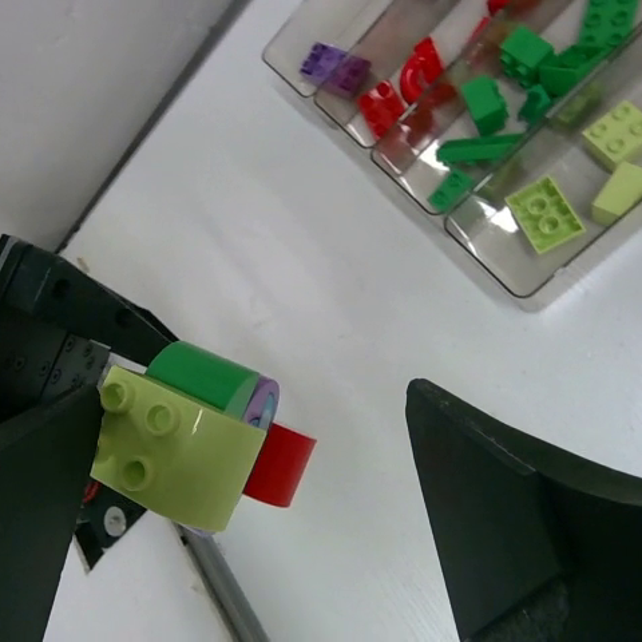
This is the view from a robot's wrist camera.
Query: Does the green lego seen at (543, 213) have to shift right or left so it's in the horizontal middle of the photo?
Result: Left
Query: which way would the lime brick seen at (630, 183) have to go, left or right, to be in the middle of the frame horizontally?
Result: Left
